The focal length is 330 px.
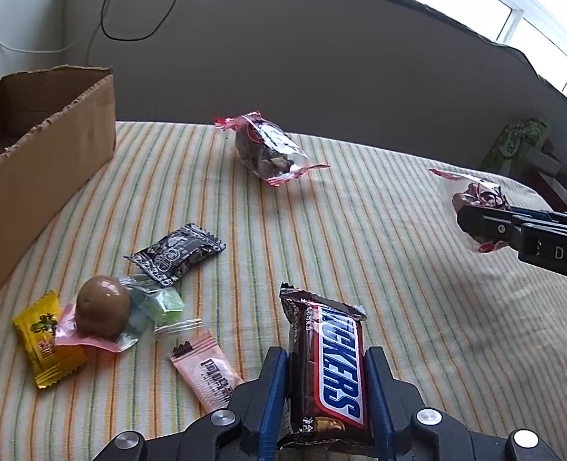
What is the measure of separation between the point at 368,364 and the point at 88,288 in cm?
12.0

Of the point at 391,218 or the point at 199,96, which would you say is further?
the point at 199,96

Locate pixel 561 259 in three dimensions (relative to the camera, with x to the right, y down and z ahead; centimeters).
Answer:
(12.5, 0.9, 10.7)

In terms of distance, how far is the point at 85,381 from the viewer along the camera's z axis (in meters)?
0.11

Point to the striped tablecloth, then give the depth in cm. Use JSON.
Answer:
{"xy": [384, 259], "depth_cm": 20.0}

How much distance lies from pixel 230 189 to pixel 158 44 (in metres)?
0.51

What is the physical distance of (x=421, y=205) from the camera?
10.15 inches

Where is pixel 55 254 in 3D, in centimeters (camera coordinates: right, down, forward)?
(-12.9, 0.8, 15.0)

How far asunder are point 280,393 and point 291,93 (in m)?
0.65

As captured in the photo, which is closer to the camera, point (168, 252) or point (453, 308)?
point (168, 252)

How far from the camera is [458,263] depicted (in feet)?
0.70

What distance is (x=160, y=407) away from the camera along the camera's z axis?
0.359 ft

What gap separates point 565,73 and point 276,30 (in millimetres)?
1954

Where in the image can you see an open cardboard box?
(5, 185)

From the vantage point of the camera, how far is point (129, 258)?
5.66 inches

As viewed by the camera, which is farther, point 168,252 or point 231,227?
point 231,227

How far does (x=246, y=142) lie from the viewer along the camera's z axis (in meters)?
0.23

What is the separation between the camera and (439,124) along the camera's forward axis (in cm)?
72.4

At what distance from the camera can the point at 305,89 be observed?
2.093 feet
